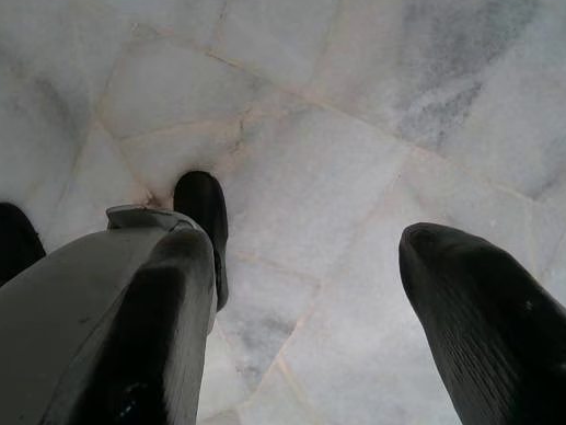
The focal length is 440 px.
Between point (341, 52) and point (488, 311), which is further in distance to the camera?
point (341, 52)

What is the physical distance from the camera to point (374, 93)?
0.63 meters

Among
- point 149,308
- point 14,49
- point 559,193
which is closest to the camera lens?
point 149,308

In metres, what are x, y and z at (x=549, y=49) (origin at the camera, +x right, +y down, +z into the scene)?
(0.376, -0.230, 0.643)

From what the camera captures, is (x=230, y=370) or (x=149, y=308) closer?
(x=149, y=308)

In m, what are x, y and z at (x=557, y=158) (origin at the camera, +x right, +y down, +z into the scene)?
(0.399, -0.079, 0.661)

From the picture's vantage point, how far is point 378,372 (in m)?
0.68

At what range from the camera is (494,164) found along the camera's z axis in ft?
2.15

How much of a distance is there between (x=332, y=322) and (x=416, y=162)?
26.3cm

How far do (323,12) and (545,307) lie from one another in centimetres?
62.0

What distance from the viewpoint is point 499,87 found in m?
0.64

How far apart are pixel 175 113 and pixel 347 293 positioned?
358 millimetres

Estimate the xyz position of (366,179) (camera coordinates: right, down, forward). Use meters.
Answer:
(0.119, -0.048, 0.642)

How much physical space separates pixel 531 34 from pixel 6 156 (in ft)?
2.50

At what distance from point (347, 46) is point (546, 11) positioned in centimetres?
28.6

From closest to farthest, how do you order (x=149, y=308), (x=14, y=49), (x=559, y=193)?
(x=149, y=308) → (x=14, y=49) → (x=559, y=193)

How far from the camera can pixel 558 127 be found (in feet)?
2.15

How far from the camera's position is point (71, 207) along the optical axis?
0.62 metres

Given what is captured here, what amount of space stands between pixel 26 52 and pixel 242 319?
0.48m

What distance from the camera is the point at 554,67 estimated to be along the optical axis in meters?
0.65

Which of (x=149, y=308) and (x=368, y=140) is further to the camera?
(x=368, y=140)

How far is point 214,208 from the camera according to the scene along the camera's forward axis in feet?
2.00

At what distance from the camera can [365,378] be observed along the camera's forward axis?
675 millimetres
